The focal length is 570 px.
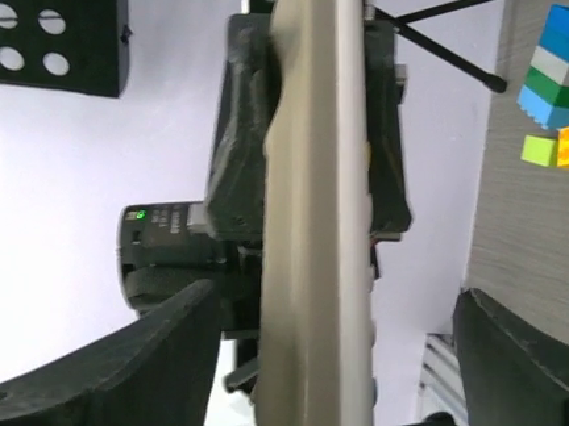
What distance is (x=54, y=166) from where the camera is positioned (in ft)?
2.28

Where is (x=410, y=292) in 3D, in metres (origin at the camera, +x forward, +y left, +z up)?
(0.785, -0.178, -0.112)

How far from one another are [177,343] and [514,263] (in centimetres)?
53.7

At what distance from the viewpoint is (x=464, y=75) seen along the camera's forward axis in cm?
73.8

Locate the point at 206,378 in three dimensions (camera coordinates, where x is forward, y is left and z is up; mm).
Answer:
(141, 19, -41)

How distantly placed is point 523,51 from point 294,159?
0.59 metres

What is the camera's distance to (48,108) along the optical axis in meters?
0.69

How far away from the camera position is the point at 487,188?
66.5 centimetres

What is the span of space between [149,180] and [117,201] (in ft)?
0.15

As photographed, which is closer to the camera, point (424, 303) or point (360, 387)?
point (360, 387)

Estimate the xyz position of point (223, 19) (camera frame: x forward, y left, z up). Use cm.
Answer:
(68.9, 7.0, 22.7)

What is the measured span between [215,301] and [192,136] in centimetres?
57.4

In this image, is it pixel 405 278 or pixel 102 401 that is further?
pixel 405 278

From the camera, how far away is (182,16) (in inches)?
27.00

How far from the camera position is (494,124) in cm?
66.2

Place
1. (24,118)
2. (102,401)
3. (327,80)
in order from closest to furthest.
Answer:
(102,401) → (327,80) → (24,118)

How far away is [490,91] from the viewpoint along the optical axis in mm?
682

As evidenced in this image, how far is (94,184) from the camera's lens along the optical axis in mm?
704

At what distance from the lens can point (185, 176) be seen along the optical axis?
71.5 centimetres

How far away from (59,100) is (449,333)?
1.917 ft

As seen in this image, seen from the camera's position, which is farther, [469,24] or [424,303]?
[424,303]

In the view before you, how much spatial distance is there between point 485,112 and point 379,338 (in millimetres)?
341

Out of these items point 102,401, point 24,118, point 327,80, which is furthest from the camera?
point 24,118
